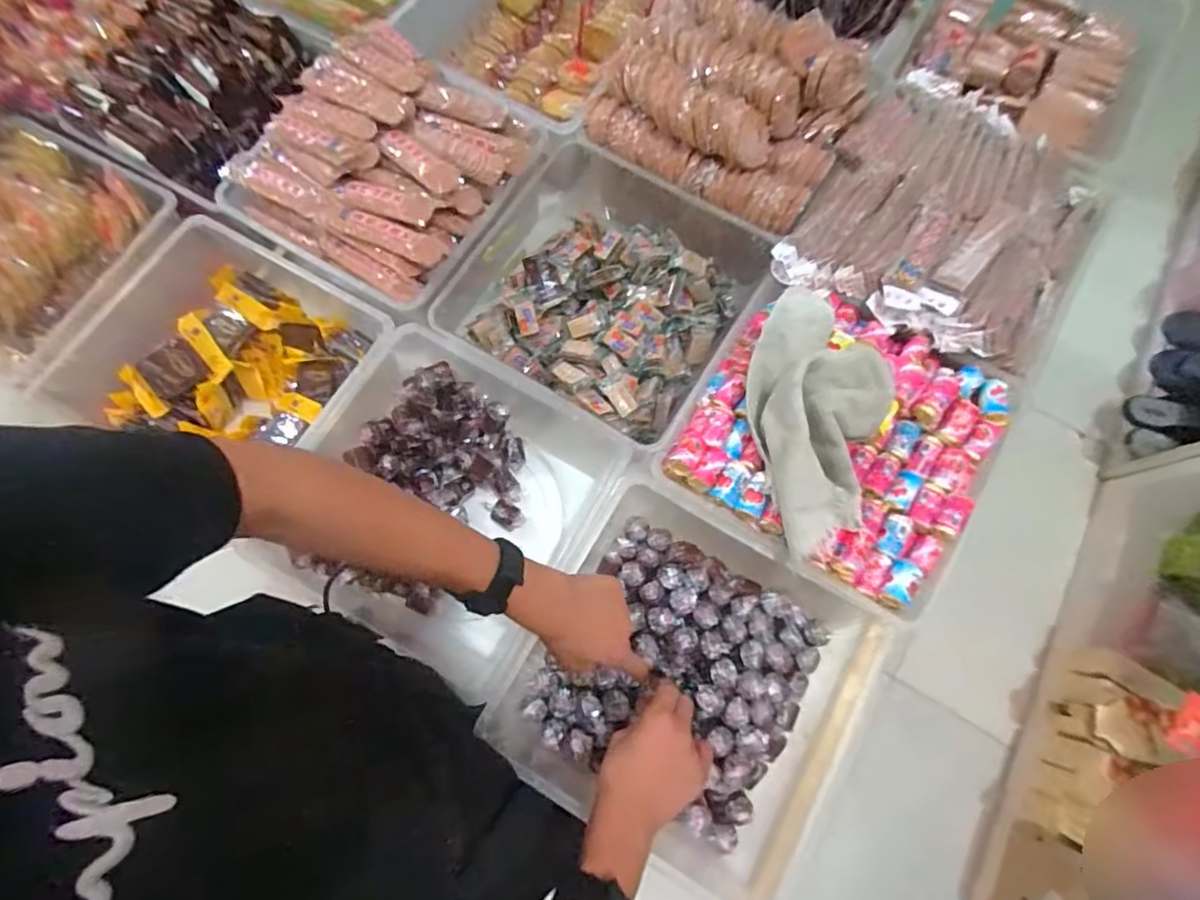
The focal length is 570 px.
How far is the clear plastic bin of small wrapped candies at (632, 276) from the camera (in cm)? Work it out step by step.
Opposite edges: (493, 223), (717, 350)
Actual size ≈ 31.7 cm
Size in pixels = √((717 − 493)² + (350 − 223)²) = 257 px
Depth = focal length × actual size ÷ size in pixels = 570 × 31.7 ÷ 257 = 70.3 cm
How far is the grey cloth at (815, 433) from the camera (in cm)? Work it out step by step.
Opposite edges: (855, 342), (796, 559)
Actual size ≈ 20.9 cm
Size in pixels = √((855 − 796)² + (559 − 342)²) = 225 px
Depth = focal length × actual size ÷ size in pixels = 570 × 20.9 ÷ 225 = 52.9 cm
